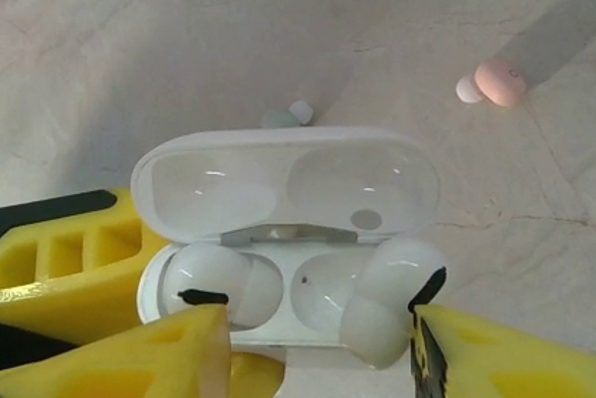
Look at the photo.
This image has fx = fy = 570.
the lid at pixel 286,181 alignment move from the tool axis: left 0.2 inches / up 0.6 inches
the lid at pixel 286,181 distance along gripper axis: 0.9 inches
